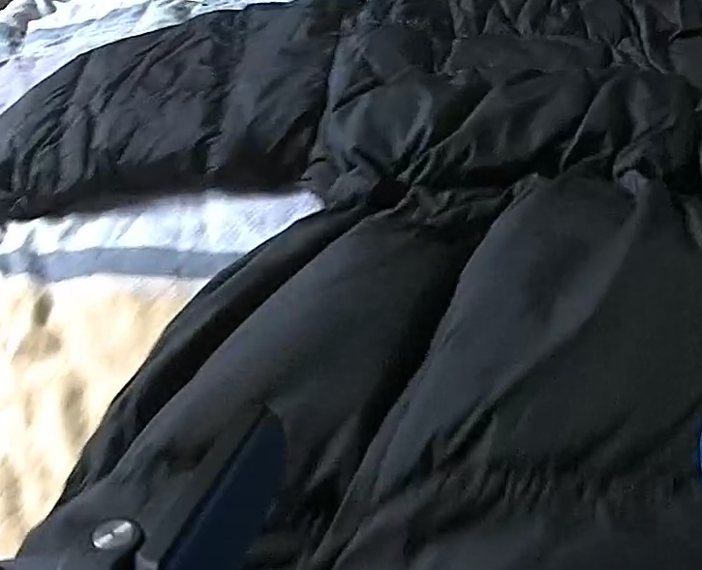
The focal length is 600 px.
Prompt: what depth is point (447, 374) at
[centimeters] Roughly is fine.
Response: 18 cm

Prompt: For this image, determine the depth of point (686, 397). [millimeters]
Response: 147 mm

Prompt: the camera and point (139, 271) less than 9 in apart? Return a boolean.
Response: false

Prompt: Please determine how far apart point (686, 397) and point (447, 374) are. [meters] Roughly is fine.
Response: 0.07 m

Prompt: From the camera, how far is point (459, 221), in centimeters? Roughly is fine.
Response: 24 cm

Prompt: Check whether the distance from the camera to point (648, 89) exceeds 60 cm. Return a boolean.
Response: false

